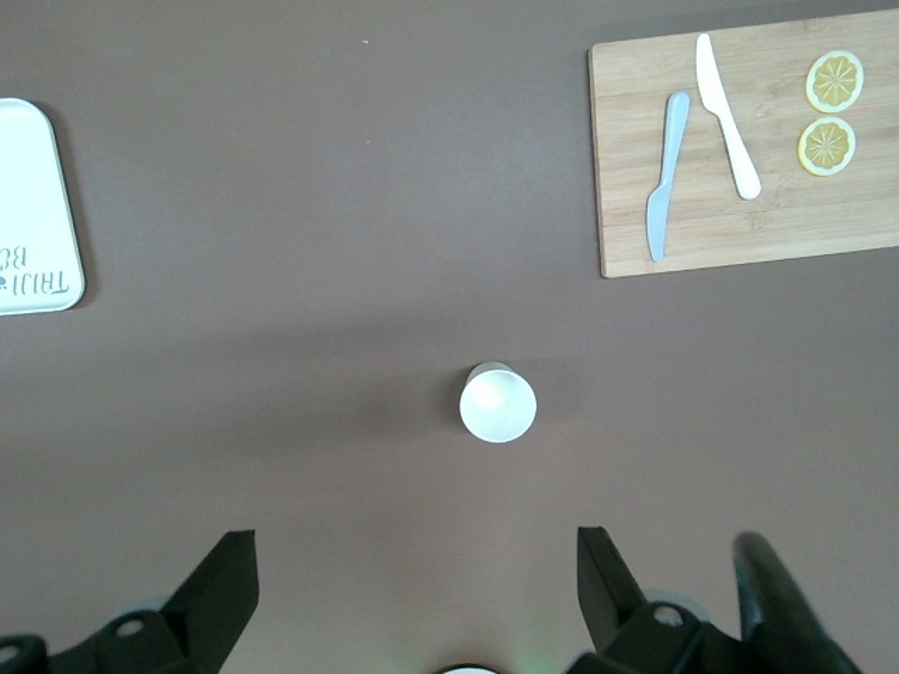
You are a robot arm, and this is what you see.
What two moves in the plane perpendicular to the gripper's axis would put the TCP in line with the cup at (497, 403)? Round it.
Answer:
6 cm to the right / 5 cm down.
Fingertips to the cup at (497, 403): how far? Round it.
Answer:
Roughly 39 cm.
